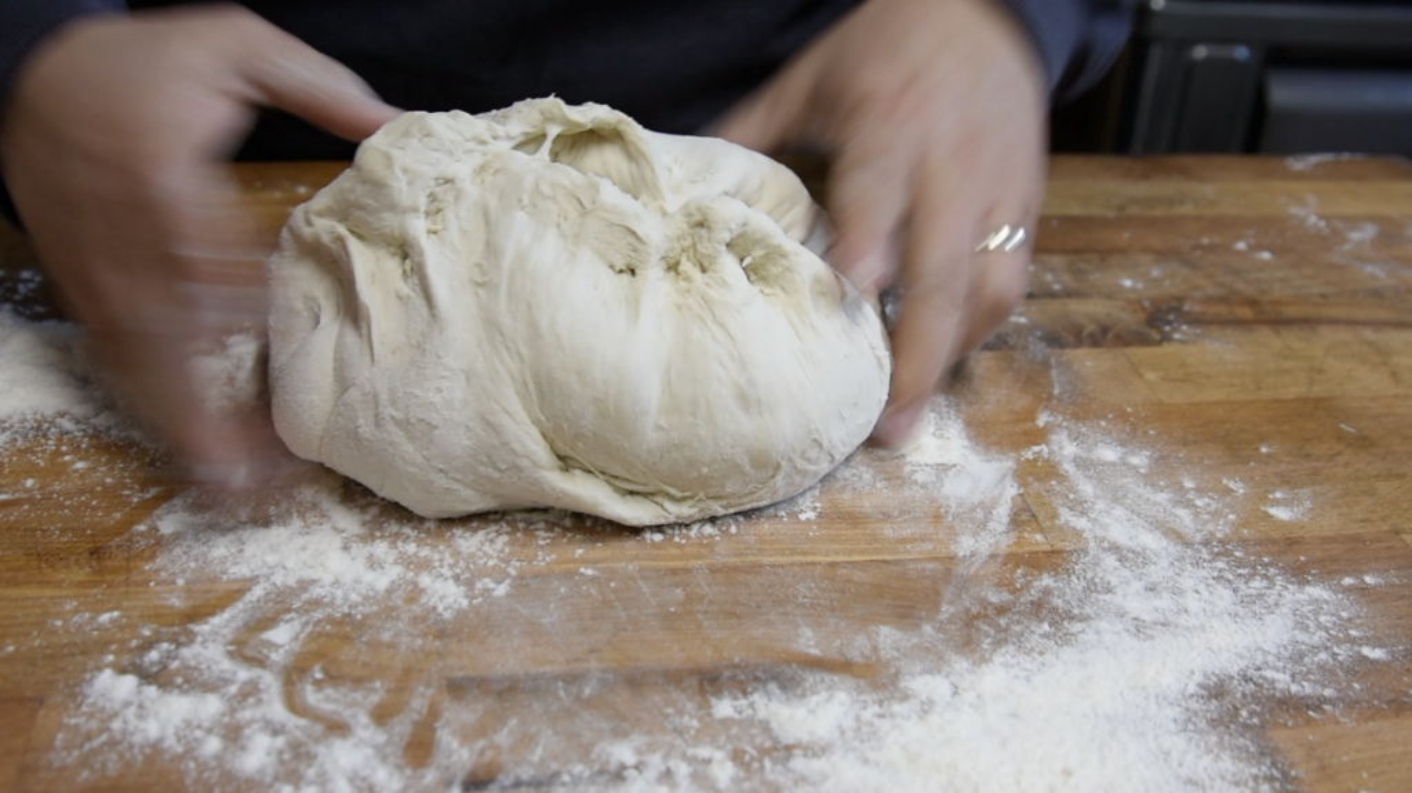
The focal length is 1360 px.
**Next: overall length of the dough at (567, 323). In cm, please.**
26.0

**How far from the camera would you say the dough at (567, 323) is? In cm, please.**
55.5

